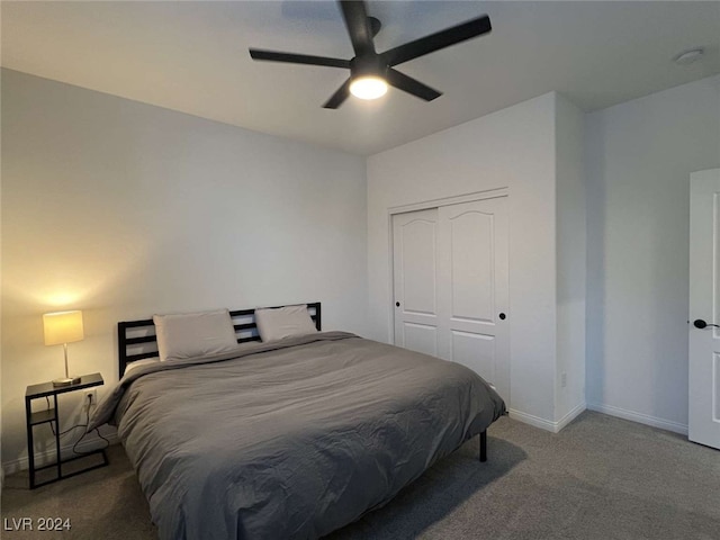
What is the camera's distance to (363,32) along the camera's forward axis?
5.31 ft

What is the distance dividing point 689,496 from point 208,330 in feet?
11.2

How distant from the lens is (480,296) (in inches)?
134

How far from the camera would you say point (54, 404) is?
8.01 ft

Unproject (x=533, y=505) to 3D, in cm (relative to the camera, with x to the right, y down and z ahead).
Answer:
(99, 134, 199)

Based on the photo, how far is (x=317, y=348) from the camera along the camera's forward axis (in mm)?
2883

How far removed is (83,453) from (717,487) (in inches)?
167

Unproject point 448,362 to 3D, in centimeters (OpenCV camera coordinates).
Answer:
(63, 66, 247)

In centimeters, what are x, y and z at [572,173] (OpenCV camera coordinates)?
(185, -84, 304)

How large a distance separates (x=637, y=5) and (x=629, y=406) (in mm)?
3003

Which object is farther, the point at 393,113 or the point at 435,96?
the point at 393,113

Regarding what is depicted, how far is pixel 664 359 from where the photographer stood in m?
2.88

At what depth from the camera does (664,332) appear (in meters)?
2.88

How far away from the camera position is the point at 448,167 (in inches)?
140

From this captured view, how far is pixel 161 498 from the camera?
1344 millimetres

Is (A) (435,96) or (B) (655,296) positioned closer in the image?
(A) (435,96)

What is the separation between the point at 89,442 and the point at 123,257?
1.42m

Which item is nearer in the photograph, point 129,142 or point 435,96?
point 435,96

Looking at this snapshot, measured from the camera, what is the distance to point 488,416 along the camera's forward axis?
2318 mm

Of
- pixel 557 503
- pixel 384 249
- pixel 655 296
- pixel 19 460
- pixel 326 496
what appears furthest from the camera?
pixel 384 249

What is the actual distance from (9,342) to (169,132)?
194 cm

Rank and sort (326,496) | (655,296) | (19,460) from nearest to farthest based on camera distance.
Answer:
1. (326,496)
2. (19,460)
3. (655,296)

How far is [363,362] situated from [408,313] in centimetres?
173
